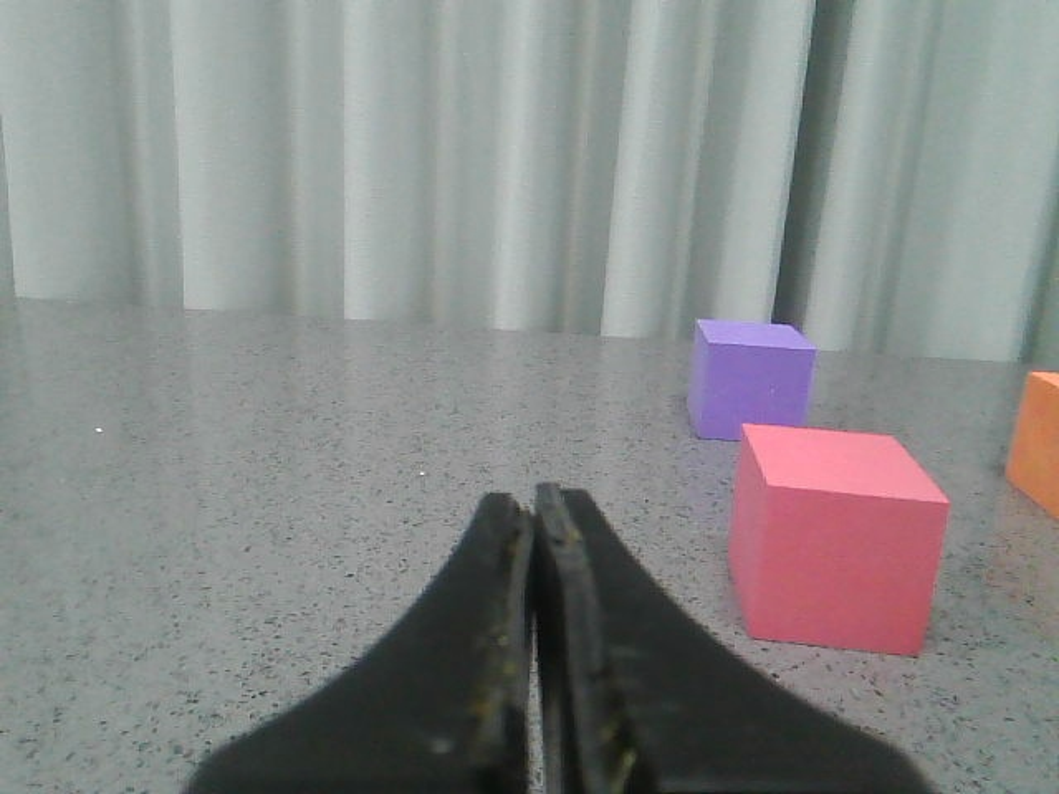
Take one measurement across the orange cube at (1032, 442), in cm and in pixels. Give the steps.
Real size ≈ 6.5 cm
Edge pixels: (1032, 373), (1032, 498)
Size in the image = 498 - 373 = 125 px
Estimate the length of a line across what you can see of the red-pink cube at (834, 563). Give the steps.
Real size ≈ 8.3 cm
Edge pixels: (825, 644), (849, 432)
Size in the image = sqrt((849 - 825)^2 + (644 - 432)^2) = 213 px
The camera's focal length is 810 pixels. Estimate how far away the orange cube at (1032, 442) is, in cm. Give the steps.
Distance = focal length * real size / size in the image = 810 * 6.5 / 125 = 42.1 cm
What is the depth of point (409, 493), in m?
0.392
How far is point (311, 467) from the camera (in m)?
0.418
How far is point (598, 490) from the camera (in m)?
0.406
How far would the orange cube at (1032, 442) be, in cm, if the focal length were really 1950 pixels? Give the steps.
Distance = focal length * real size / size in the image = 1950 * 6.5 / 125 = 101.4 cm
